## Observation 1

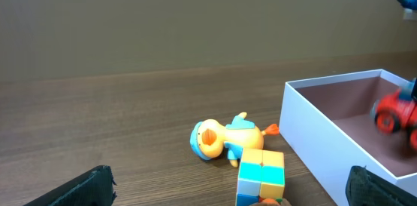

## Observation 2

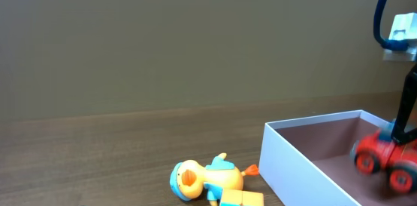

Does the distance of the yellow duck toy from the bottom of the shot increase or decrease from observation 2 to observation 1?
Increase
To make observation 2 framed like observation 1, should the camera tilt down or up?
Down
